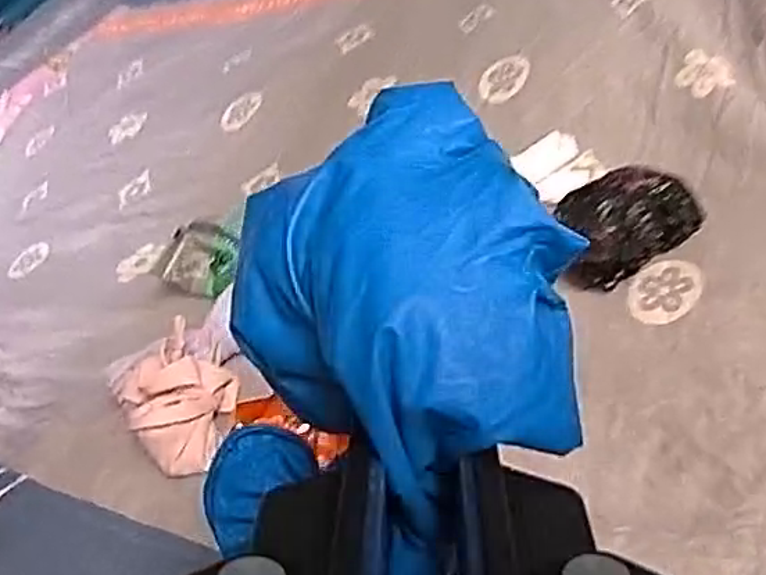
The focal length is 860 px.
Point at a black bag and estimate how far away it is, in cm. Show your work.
Location: (630, 225)
Edges: (596, 178), (647, 264)
Size in pixels = √((647 - 596)² + (264 - 178)²) = 100 px
Physical size ≈ 5.6 cm
Distance = focal length × physical size / size in pixels = 860 × 5.6 / 100 = 48.2 cm
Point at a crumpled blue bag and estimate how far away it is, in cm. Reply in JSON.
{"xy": [408, 288], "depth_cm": 11.9}
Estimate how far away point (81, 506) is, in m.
0.485
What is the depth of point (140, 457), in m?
0.508
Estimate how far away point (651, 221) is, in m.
0.454
